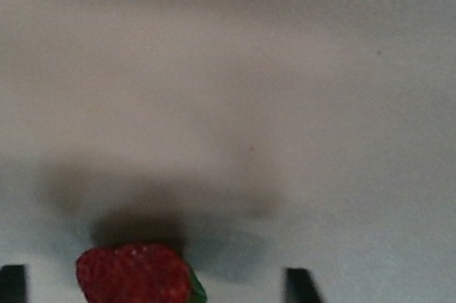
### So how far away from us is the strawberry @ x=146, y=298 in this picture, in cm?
13.9 cm

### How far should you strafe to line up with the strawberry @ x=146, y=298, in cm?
Left 0.2 cm

